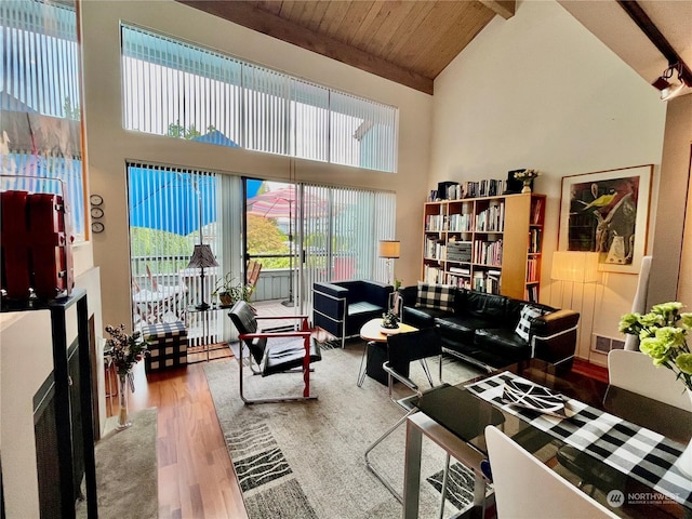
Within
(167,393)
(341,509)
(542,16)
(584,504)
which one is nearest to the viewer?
(584,504)

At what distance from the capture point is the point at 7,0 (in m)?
1.18

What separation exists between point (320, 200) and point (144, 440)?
3.33 m

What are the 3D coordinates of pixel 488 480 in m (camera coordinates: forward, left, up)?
(1.00, -0.46, -0.71)

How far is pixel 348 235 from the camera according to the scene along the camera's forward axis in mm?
4836

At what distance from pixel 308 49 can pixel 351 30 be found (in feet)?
2.29

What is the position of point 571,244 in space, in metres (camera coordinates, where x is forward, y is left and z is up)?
(3.77, -2.73, 0.18)

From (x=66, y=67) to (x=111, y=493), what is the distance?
7.90ft

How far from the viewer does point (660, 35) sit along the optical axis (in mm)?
1696

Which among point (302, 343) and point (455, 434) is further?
point (302, 343)

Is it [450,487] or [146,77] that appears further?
[146,77]

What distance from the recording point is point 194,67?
3.54m

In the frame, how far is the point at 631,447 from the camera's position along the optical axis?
3.49 feet

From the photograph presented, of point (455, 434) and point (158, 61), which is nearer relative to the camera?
point (455, 434)

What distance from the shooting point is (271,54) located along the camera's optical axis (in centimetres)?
394

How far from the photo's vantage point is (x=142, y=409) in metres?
2.51

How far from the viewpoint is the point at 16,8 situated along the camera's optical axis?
1244 millimetres

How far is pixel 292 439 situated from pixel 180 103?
3.61 metres

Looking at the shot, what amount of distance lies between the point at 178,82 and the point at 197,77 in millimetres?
220

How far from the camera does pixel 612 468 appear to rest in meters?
0.97

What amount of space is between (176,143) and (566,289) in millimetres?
4910

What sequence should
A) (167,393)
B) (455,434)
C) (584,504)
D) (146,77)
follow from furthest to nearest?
(146,77) → (167,393) → (455,434) → (584,504)

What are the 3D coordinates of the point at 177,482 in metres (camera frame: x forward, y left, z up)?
(1.81, 0.98, -1.30)
